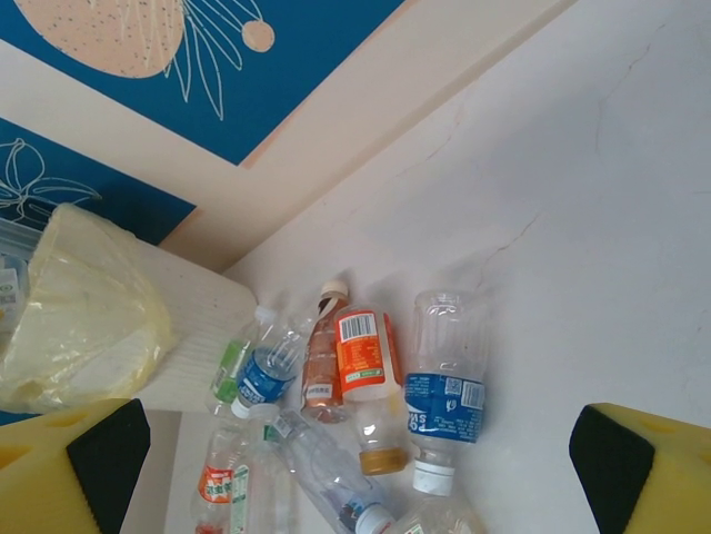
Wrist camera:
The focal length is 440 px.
Which is bigger in real life, the white cap located at column 433, row 478 or the white-capped bottle located at column 448, row 358?
=> The white-capped bottle.
Determine whether the white-capped bottle located at column 448, row 358 is narrower than 3 cm. (Y/N)
=> N.
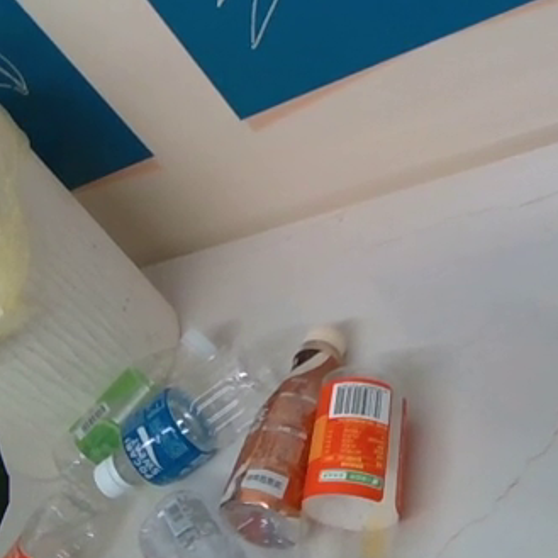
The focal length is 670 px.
Determine whether the orange-label bottle located at column 350, row 441 is narrower than 6 cm. (Y/N)
=> Y.
